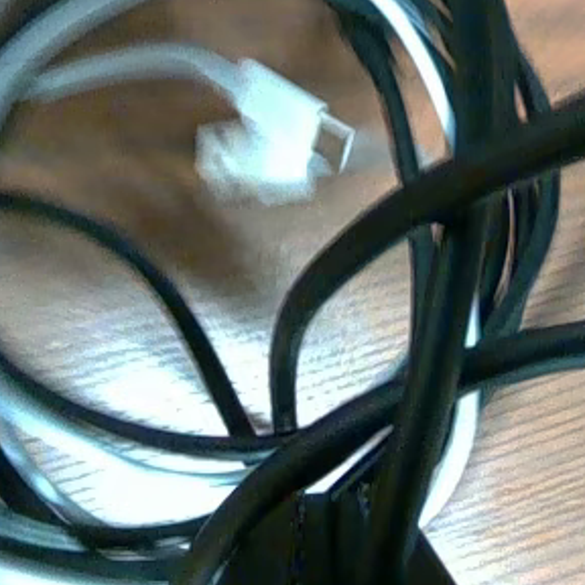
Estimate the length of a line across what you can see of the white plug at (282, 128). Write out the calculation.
Real size ≈ 3.1 cm
Edges: (242, 196), (305, 92)
Size in the image = √((305 − 242)² + (196 − 92)²) = 122 px
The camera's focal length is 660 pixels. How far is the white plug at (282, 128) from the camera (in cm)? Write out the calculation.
Distance = focal length × real size / size in the image = 660 × 3.1 / 122 = 16.8 cm
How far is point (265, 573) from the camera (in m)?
0.068
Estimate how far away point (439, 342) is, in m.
0.076
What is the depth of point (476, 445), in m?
0.206
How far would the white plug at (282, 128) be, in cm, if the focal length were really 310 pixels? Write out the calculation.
Distance = focal length × real size / size in the image = 310 × 3.1 / 122 = 7.9 cm
